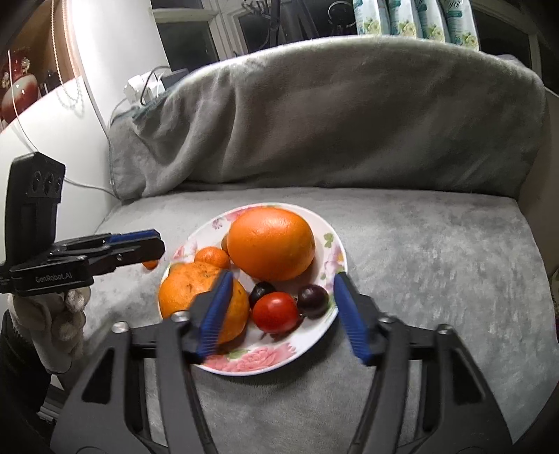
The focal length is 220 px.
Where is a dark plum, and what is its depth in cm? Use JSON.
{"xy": [313, 296], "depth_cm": 13.8}
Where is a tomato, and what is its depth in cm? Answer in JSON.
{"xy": [276, 313], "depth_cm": 13.9}
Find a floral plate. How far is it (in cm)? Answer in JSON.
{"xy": [263, 356], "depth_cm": 12.7}
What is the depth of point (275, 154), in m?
0.277
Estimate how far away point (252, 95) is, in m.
0.227
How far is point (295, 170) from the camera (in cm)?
29.5
